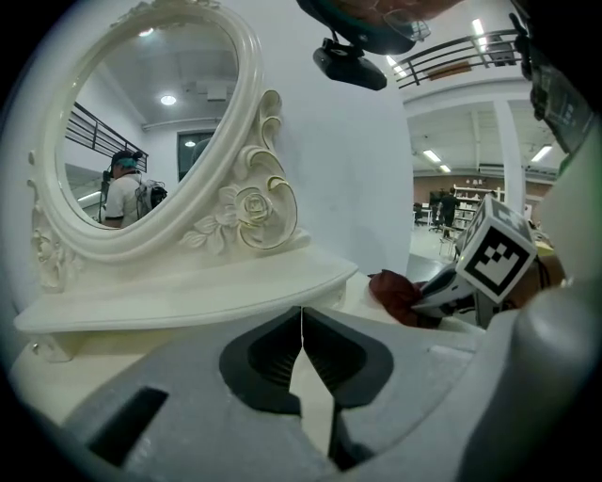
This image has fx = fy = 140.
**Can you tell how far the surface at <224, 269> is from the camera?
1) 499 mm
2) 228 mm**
2)

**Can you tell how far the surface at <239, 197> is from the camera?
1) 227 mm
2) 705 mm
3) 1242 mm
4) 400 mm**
1)

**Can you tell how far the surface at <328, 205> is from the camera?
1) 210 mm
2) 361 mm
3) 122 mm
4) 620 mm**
2)

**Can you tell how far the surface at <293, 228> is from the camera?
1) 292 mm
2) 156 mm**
1)

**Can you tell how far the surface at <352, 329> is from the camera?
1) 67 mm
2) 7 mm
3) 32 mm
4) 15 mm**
1)

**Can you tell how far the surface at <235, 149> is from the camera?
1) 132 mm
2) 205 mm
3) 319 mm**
2)

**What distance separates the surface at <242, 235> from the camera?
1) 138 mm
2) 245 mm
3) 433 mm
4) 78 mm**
2)

